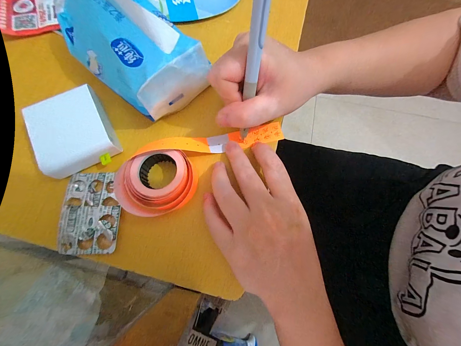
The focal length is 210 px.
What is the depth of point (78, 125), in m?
0.20
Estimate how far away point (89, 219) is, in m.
0.20
